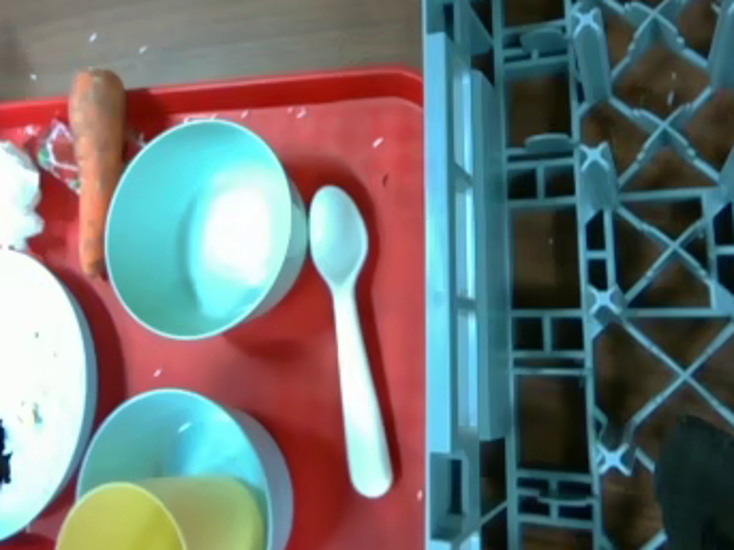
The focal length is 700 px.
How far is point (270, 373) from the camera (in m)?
0.383
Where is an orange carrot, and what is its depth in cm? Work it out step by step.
Position in the image: (99, 88)
Endpoints: (94, 71), (104, 266)
Span in pixels = √((104 - 94)² + (266 - 71)²) = 195 px
Physical span ≈ 12.1 cm
Depth = focal length × physical span / span in pixels = 700 × 12.1 / 195 = 43.4 cm
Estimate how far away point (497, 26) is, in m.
0.354
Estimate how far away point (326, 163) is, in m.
0.398
